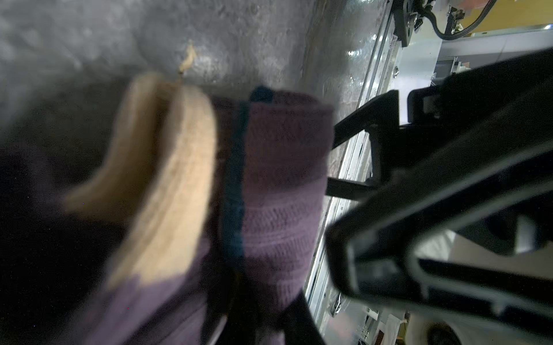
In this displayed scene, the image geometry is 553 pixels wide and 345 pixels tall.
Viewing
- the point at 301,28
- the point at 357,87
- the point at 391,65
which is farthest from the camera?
the point at 391,65

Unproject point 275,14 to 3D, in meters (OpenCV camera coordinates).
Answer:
(0.001, -0.055, 0.076)

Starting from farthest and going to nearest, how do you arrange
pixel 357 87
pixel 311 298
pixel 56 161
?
pixel 311 298
pixel 357 87
pixel 56 161

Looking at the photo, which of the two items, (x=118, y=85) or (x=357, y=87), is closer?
(x=118, y=85)

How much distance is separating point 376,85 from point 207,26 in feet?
0.59

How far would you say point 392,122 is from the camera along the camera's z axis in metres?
0.11

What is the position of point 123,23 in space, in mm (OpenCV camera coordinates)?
(-34, -30, 44)

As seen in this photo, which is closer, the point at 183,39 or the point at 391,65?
the point at 183,39

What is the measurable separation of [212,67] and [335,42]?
87 millimetres

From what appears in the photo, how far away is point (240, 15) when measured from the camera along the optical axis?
2.57 inches

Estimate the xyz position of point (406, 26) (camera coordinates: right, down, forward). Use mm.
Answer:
(138, -132, 199)

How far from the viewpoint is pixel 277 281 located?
0.197 ft

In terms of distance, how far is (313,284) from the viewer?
0.593 ft

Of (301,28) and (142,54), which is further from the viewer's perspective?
(301,28)

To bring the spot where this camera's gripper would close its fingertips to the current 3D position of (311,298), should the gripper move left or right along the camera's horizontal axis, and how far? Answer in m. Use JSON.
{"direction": "right", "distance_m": 0.037}

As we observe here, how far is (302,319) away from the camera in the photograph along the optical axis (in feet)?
0.18

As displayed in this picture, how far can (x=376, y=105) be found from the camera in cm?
10.9

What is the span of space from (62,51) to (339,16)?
0.407 ft

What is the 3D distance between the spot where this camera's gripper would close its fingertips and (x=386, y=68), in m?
0.21

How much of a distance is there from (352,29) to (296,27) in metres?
0.06

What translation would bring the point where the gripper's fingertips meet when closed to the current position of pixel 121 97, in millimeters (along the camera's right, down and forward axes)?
(-36, -66, -47)

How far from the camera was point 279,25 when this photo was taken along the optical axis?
0.08m

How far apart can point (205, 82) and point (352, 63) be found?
0.385 ft

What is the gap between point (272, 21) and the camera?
7.6 centimetres

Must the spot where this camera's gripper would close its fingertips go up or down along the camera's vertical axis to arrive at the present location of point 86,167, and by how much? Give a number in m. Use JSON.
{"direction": "up", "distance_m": 0.050}

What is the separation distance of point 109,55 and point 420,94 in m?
0.14

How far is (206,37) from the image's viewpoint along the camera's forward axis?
2.30 inches
